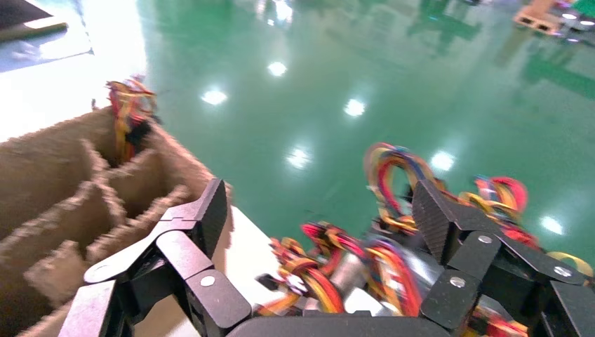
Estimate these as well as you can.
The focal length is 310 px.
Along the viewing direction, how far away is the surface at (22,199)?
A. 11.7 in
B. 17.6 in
B
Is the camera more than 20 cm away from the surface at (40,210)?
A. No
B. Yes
B
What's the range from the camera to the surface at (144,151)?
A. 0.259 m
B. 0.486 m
B
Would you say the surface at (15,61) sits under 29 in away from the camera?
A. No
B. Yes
A
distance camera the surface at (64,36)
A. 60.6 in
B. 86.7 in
A
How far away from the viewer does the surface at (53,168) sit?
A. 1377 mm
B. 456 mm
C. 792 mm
B
